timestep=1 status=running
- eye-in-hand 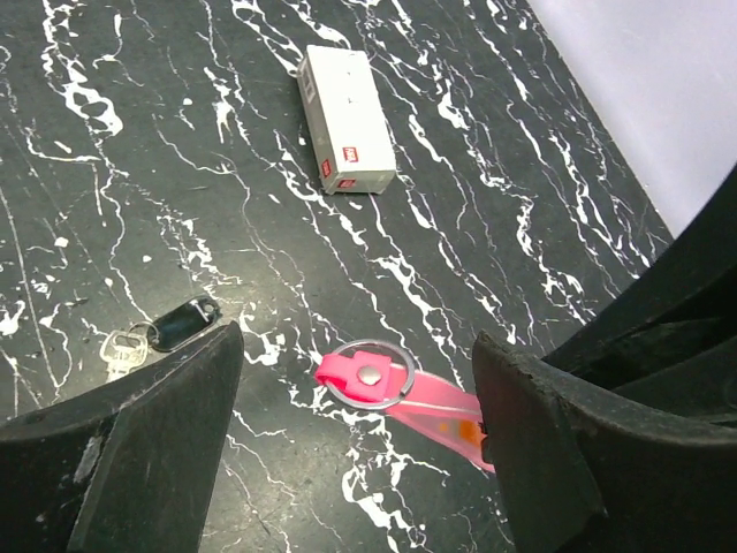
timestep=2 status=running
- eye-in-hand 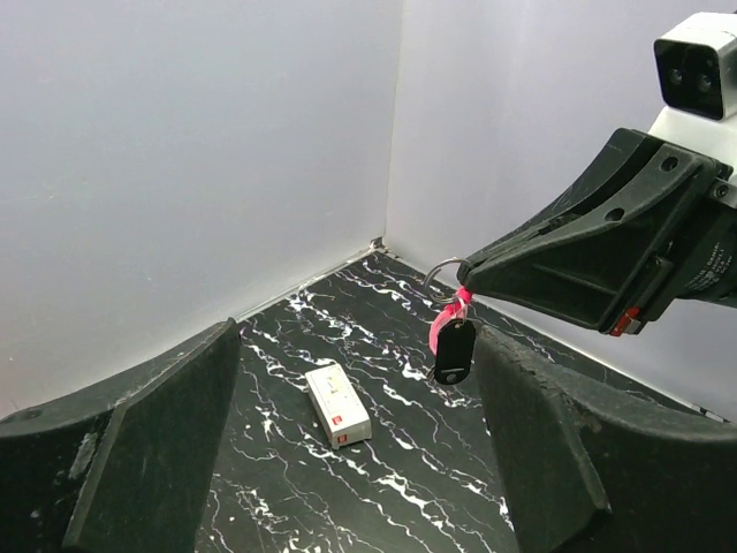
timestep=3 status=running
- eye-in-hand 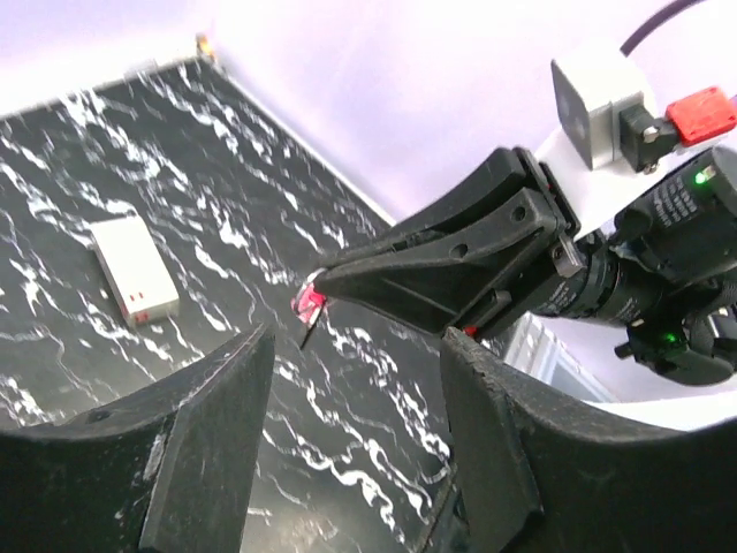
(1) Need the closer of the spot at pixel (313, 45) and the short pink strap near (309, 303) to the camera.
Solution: the short pink strap near (309, 303)
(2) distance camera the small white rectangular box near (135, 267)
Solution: around 0.480 m
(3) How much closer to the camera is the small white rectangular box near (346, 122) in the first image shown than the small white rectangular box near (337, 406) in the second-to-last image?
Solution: 0.246 m
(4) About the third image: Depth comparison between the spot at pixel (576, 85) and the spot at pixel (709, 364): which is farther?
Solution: the spot at pixel (709, 364)
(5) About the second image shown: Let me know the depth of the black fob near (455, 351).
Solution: around 0.255 m
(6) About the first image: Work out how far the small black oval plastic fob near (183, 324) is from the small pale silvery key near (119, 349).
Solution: around 0.040 m
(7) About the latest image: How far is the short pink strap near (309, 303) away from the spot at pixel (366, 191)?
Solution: around 0.552 m
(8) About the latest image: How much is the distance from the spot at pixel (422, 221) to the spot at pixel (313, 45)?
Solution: around 0.582 m
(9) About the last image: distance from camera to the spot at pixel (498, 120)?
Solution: around 0.626 m
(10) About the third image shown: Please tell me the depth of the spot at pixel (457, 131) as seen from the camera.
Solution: around 0.664 m
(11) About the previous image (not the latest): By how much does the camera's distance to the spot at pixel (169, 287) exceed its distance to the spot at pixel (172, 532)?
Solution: around 0.601 m
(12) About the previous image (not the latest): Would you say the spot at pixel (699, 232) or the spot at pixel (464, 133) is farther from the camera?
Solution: the spot at pixel (464, 133)
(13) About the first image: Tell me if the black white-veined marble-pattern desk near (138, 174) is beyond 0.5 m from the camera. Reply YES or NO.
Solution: NO
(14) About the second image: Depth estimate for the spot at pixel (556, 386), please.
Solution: around 0.093 m
